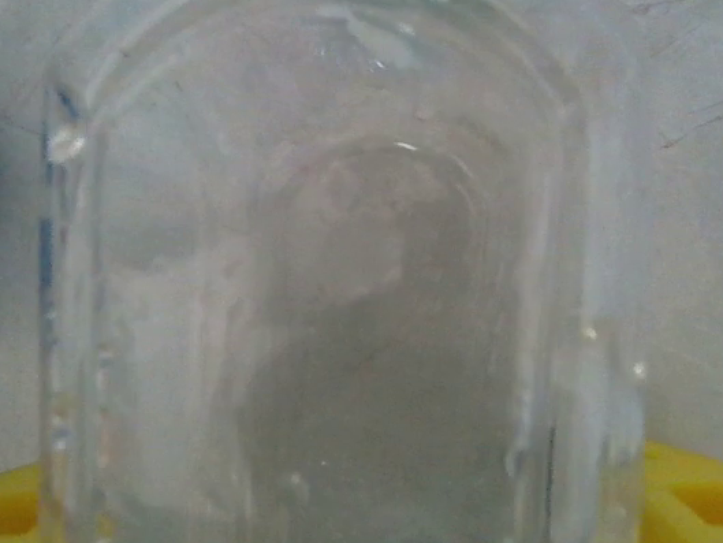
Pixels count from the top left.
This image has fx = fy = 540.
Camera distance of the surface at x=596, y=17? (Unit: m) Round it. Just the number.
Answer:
0.09
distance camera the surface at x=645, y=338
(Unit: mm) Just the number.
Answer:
92
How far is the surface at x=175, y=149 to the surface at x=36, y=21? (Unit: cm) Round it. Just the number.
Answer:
4
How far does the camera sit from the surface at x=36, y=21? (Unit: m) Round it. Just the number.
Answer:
0.10
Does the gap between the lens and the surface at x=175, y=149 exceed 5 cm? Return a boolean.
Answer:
True
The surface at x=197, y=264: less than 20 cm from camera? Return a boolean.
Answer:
True
